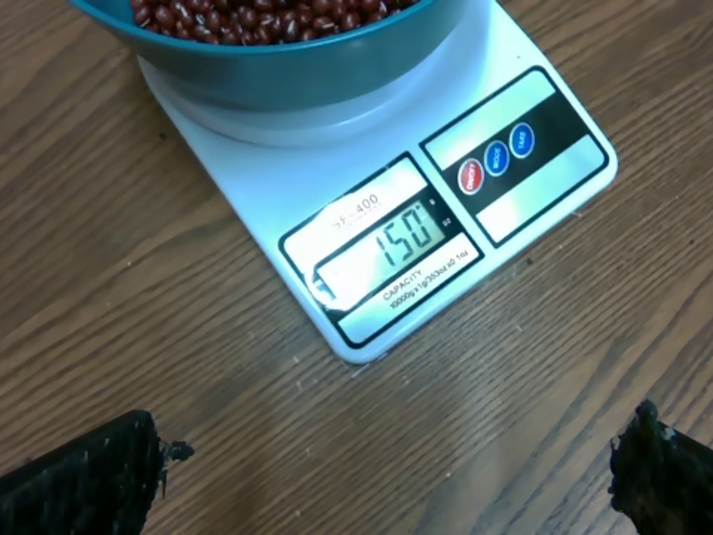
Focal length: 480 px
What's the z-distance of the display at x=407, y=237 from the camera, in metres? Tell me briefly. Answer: Looks like 0.202 m.
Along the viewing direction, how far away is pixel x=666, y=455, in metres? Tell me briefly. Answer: Approximately 0.078 m.
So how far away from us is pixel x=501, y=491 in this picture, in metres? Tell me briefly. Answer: Maybe 0.195 m.
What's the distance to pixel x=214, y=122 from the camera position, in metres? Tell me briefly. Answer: 0.202 m or so.
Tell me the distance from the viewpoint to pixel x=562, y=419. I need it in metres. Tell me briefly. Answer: Close to 0.199 m.
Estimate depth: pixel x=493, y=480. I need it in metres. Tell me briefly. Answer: 0.196 m from the camera.
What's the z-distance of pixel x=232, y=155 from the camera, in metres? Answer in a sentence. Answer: It's 0.210 m away.
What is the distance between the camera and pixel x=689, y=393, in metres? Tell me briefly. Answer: Close to 0.197 m.
